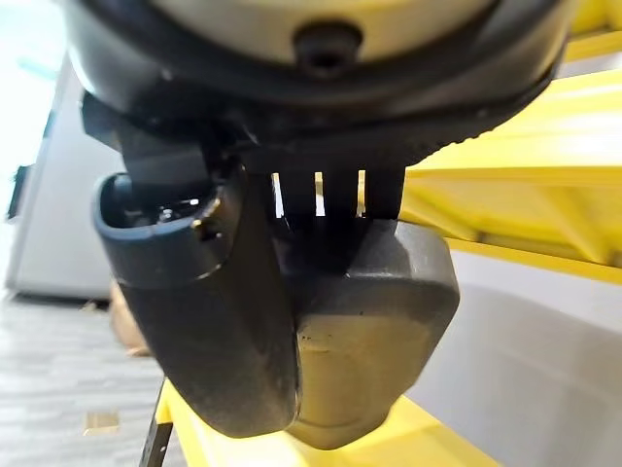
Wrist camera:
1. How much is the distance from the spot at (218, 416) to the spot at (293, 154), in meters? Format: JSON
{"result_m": 0.07}
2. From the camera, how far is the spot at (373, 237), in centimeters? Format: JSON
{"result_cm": 9}
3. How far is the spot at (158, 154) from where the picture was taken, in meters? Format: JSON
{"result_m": 0.05}
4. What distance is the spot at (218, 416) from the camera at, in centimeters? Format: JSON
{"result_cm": 8}
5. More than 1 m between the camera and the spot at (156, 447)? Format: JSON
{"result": false}
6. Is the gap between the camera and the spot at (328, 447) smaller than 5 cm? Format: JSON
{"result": false}
